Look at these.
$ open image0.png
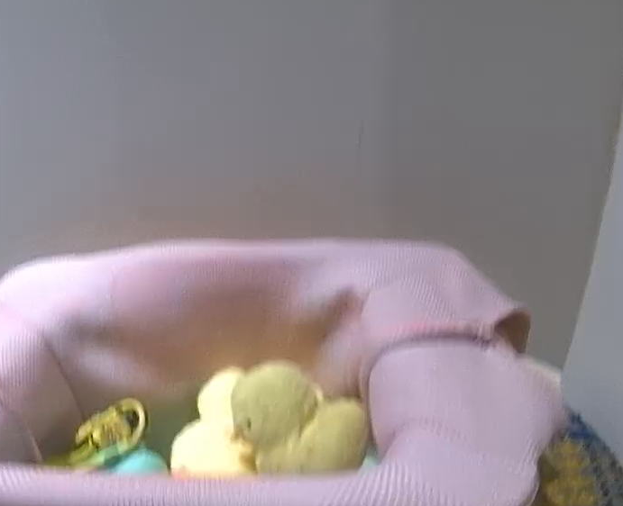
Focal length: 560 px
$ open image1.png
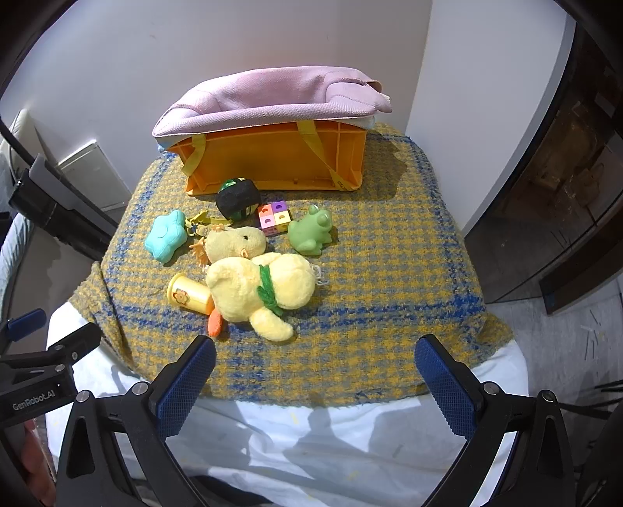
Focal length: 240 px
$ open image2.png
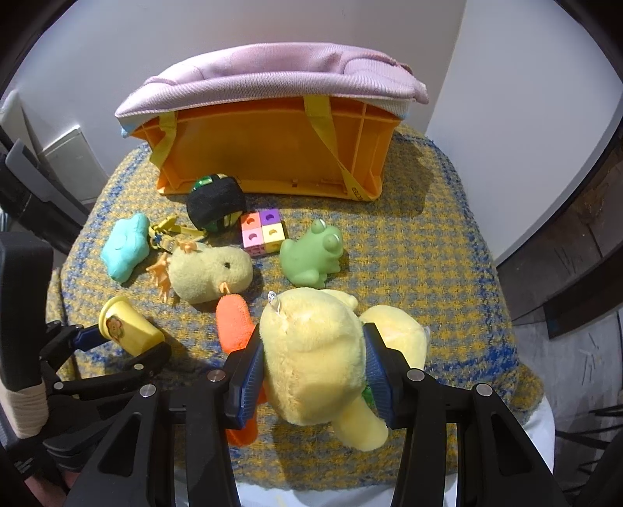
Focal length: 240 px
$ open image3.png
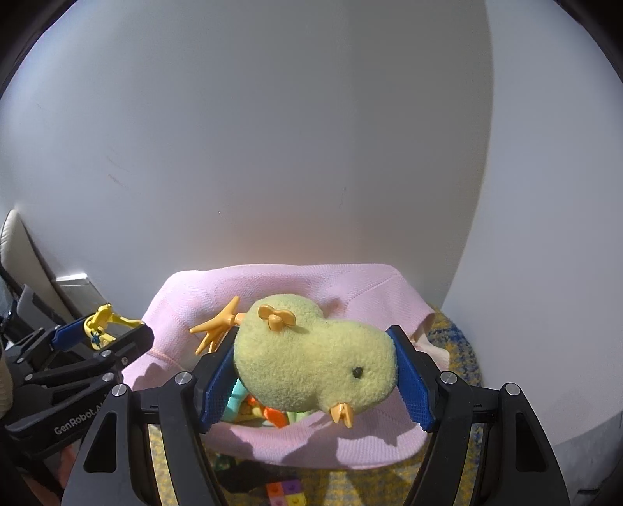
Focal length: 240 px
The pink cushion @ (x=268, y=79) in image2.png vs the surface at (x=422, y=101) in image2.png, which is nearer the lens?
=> pink cushion @ (x=268, y=79) in image2.png
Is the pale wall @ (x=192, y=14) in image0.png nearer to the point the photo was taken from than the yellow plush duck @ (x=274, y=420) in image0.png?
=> No
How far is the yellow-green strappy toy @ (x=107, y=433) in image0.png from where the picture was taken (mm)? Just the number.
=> 288
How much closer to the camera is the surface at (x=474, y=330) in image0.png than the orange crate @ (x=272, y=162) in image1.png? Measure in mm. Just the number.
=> 67
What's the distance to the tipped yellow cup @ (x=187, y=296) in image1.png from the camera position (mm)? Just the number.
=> 245
